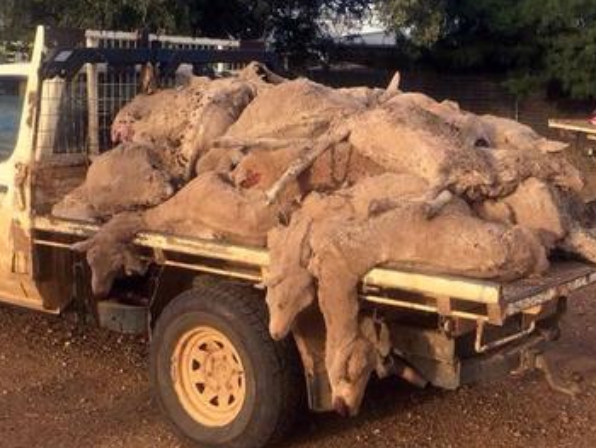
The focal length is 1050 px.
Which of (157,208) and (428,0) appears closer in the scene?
(157,208)

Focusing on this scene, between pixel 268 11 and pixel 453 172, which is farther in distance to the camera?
pixel 268 11

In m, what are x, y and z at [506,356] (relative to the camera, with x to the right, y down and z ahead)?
(0.99, 0.63, 5.00)

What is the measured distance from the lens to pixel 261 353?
4.91 m

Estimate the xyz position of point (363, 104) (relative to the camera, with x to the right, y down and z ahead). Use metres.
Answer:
(0.35, -0.64, 5.68)

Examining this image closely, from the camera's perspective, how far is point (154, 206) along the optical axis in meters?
5.59

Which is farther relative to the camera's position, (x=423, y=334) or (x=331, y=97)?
(x=331, y=97)

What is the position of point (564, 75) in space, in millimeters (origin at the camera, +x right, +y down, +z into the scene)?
(5127, -2851, 20265)

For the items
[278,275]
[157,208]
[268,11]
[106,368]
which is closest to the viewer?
[278,275]

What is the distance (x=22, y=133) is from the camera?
6098mm

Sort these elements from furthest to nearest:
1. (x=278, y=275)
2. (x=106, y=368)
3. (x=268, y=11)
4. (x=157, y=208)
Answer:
1. (x=268, y=11)
2. (x=106, y=368)
3. (x=157, y=208)
4. (x=278, y=275)

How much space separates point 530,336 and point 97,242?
2218mm

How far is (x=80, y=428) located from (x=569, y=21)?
16.2 m

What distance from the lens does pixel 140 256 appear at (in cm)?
547

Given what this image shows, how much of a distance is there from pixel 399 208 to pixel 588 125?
42.3ft

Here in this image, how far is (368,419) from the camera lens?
573 cm

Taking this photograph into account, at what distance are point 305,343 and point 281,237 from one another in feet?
1.70

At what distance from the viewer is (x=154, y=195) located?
18.3 ft

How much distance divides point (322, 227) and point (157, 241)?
1.02 m

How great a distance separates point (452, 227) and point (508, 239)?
25 centimetres

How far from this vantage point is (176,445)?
5352mm

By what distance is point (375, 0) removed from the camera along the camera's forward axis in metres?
19.2

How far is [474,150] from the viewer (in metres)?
5.16
